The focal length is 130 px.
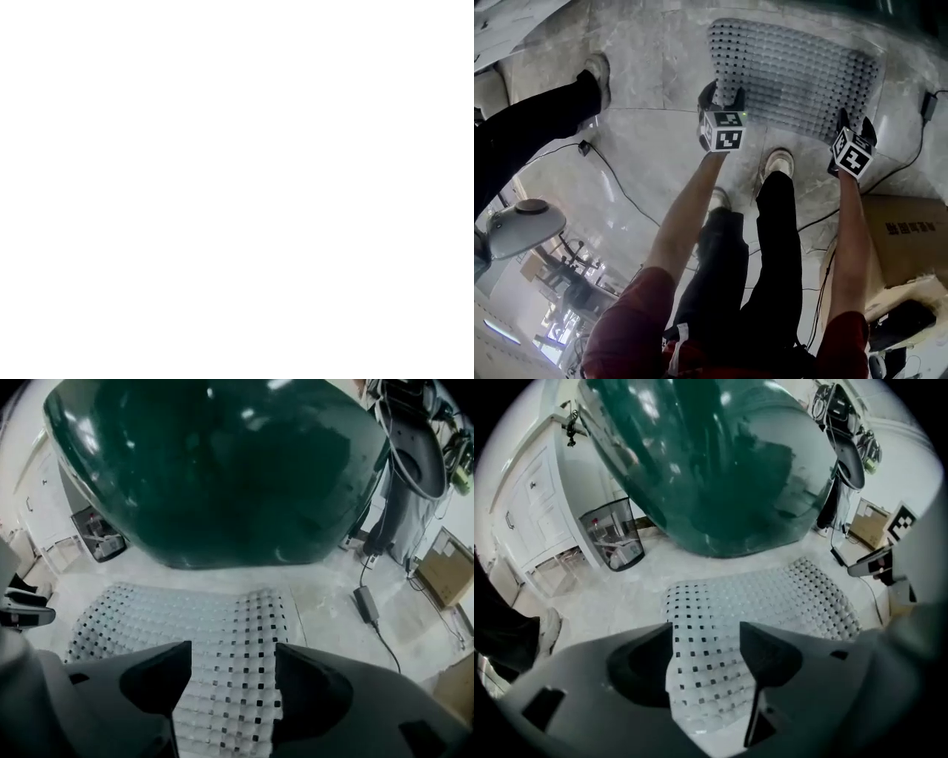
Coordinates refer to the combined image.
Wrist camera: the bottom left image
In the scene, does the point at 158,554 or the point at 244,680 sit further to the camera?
the point at 158,554

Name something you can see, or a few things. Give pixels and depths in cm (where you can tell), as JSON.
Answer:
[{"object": "power adapter", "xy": [364, 604]}, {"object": "mat", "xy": [202, 616], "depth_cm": 28.5}, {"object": "tub", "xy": [209, 463]}]

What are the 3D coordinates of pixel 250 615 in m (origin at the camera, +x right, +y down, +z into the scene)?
(0.033, 0.111, 0.291)

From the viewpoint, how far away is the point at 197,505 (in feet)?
0.841

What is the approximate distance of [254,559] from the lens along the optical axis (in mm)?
410

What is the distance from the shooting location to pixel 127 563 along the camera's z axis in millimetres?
450

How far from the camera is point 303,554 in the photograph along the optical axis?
0.422 metres

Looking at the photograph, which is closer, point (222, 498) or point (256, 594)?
point (222, 498)

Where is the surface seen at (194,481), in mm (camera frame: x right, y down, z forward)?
(-80, -169, 219)

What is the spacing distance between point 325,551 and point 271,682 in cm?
46.7

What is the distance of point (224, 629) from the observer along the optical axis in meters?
0.261

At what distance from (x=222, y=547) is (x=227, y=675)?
307mm

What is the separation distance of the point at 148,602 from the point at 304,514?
481 millimetres

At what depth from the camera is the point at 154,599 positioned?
0.313 m

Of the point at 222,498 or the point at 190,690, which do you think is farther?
the point at 222,498

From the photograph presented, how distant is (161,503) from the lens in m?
0.244

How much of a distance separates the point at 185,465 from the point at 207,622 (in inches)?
12.80

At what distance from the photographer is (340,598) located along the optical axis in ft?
1.127
